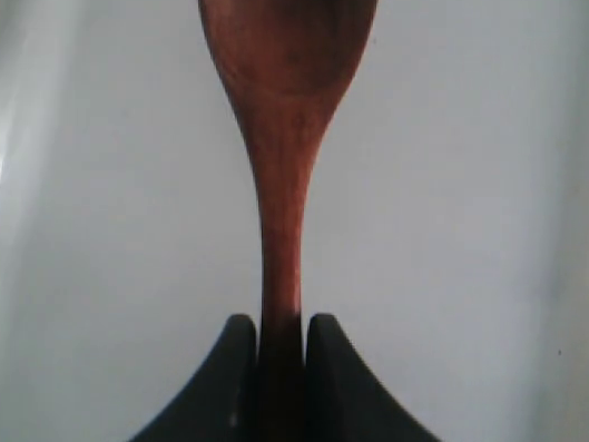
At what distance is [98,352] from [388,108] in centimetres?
11.0

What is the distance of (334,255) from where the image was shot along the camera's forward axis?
16.3cm

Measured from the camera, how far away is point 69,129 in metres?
0.156

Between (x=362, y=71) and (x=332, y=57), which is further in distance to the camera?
(x=362, y=71)

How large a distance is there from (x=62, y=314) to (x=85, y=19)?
8.5cm

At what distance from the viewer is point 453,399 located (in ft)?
0.539

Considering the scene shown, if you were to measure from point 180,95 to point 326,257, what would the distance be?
2.53 inches

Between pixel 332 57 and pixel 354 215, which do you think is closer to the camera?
pixel 332 57

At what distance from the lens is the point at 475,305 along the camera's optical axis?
166 mm

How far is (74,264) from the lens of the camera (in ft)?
0.508

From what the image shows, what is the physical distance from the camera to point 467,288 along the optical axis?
0.166m

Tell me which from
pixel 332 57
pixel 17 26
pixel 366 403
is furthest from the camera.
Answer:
pixel 17 26

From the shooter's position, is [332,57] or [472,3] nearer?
[332,57]

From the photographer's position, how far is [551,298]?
16.9cm

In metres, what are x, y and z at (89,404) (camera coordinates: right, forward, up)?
(-0.057, 0.153, -0.051)

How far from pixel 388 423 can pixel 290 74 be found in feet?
0.221

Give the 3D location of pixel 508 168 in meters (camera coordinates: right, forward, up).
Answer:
(0.065, 0.169, 0.016)

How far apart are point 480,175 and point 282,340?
95 millimetres

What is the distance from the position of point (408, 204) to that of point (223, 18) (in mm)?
82

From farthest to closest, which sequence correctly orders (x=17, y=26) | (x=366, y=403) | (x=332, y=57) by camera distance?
(x=17, y=26) → (x=332, y=57) → (x=366, y=403)

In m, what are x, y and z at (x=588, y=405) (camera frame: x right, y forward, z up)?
(0.087, 0.167, -0.055)

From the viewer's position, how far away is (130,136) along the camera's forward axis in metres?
0.158

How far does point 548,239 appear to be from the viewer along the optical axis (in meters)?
0.170
